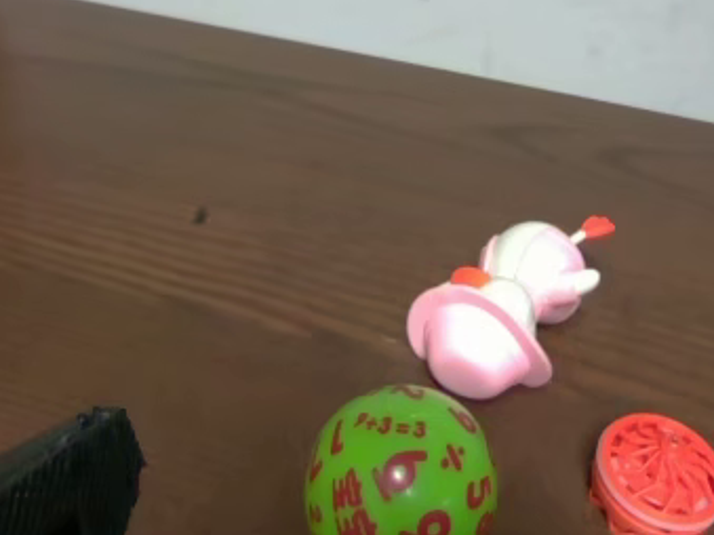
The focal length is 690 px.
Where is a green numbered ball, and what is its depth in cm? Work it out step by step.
Location: (401, 477)
Edge pixels: (308, 482), (496, 482)
Size in pixels = 496 - 308 = 188 px
True size ≈ 6.0 cm
Distance = focal length * true size / size in pixels = 690 * 6.0 / 188 = 22.0 cm
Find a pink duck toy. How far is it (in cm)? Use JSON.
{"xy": [477, 314], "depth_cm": 29.5}
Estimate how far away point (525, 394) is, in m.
0.321
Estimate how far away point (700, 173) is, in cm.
52.4
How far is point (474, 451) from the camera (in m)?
0.222
